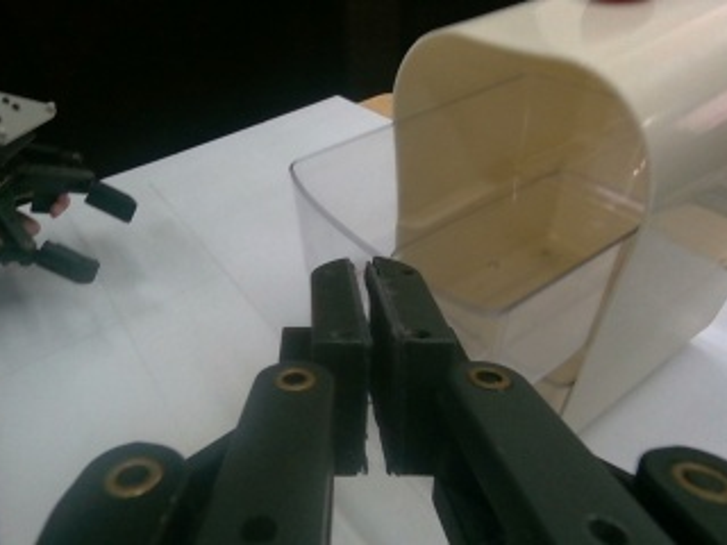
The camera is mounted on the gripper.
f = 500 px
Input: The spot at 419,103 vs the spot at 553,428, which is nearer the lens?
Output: Of the spot at 419,103 and the spot at 553,428, the camera is closer to the spot at 553,428.
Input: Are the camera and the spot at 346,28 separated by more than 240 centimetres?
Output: no
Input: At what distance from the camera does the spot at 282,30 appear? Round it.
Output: The spot at 282,30 sits 102 centimetres from the camera.
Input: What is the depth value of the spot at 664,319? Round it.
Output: Measured from the camera, the spot at 664,319 is 25 centimetres away.
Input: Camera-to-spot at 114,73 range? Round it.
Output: The photo places the spot at 114,73 at a depth of 85 centimetres.
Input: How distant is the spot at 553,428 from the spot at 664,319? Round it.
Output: The distance separating the spot at 664,319 and the spot at 553,428 is roughly 22 centimetres.
